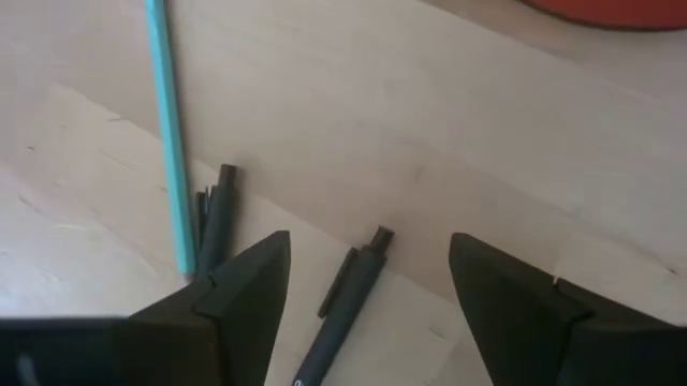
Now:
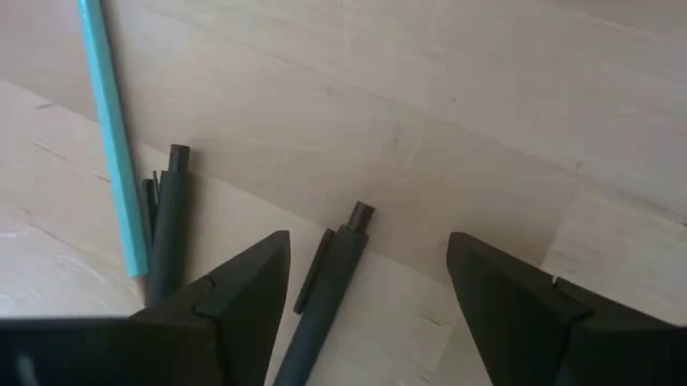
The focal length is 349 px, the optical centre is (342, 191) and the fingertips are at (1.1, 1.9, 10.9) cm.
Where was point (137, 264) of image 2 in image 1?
[187, 263]
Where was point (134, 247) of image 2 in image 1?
[185, 247]
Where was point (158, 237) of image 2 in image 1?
[206, 241]
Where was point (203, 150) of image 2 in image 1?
[248, 169]
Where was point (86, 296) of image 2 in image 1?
[140, 287]
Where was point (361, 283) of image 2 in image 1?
[377, 298]
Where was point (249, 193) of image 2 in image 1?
[286, 210]
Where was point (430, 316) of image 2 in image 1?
[436, 330]
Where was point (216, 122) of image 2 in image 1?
[260, 147]
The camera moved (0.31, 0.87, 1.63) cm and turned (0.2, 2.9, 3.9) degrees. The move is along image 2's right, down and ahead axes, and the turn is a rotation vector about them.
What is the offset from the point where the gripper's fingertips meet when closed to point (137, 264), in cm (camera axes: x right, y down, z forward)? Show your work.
Match in image 1: (187, 263)
Lens distortion: small
Without the rotation = (187, 263) rotated by (-0.2, -2.9, -3.9) degrees = (171, 277)
Disparity in x = 171 - 137 = 34 px
Pixels from centre = 171 - 342 = -171 px
Depth = (focal length * move right - pixels from centre * move ahead) / disparity = (349 * 0.31 - (-171) * 1.63) / 34 = (108.19 - (-278.73)) / 34 = 386.92 / 34 = 11.4 cm
Right of the camera = (x - centre x) * depth / focal length = (137 - 342) * 11.4 / 349 = -6.7 cm
Down from the camera = (y - centre y) * depth / focal length = (264 - 191) * 11.4 / 349 = 2.4 cm
From the fingertips = (right, down, depth) - fingertips = (-6.7, 2.4, 11.4) - (1.1, 1.9, 10.9) = (-7.8, 0.5, 0.5) cm
Between the fingers? no
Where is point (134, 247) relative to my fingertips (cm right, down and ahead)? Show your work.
Match in image 1: (185, 247)
Lens distortion: small
Without the rotation = (185, 247) rotated by (-0.2, -2.9, -3.9) degrees = (168, 261)
Disparity in x = 168 - 134 = 34 px
Pixels from centre = 168 - 342 = -174 px
Depth = (focal length * move right - pixels from centre * move ahead) / disparity = (349 * 0.31 - (-174) * 1.63) / 34 = (108.19 - (-283.62)) / 34 = 391.81 / 34 = 11.5 cm
Right of the camera = (x - centre x) * depth / focal length = (134 - 342) * 11.5 / 349 = -6.9 cm
Down from the camera = (y - centre y) * depth / focal length = (247 - 191) * 11.5 / 349 = 1.8 cm
From the fingertips = (right, down, depth) - fingertips = (-6.9, 1.8, 11.5) - (1.1, 1.9, 10.9) = (-8.0, -0.1, 0.6) cm
Between the fingers? no
